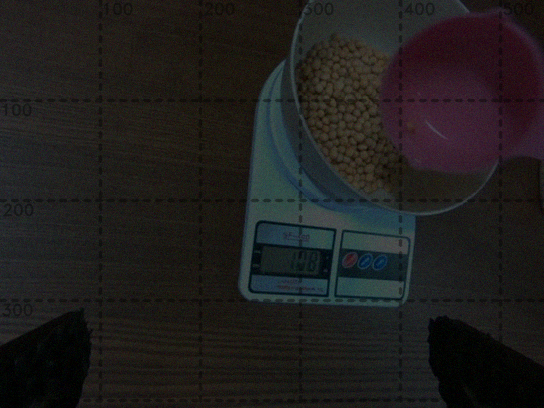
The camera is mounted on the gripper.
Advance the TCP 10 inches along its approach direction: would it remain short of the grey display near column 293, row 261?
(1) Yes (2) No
2

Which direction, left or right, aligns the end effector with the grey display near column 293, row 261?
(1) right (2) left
1

